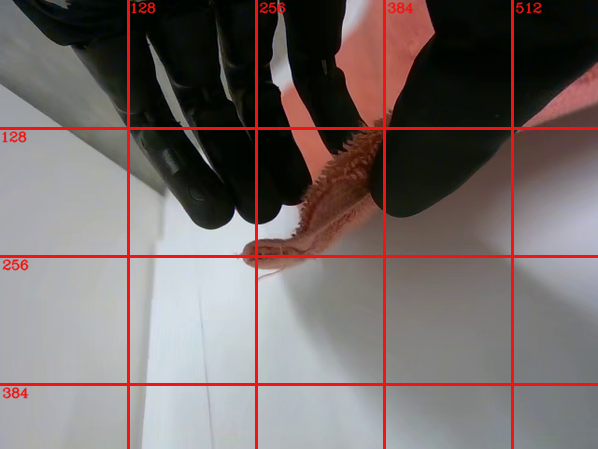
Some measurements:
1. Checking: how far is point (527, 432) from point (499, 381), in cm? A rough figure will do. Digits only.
2
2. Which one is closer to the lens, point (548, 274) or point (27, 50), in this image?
point (548, 274)
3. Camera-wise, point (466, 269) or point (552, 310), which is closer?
point (552, 310)
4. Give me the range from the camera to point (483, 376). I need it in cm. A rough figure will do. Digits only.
14
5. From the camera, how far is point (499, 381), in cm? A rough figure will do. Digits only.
14
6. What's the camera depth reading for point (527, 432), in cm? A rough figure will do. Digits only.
12
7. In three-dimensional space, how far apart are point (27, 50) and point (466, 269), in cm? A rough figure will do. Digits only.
61
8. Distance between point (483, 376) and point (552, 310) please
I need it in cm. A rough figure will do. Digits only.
4
